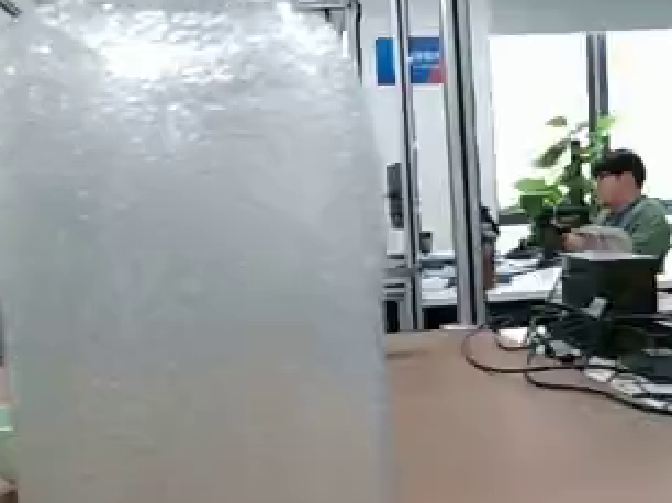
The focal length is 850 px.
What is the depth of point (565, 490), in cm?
56.7
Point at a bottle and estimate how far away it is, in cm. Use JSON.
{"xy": [178, 231], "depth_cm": 15.2}
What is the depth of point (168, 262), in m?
0.152
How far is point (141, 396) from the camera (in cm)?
15.4
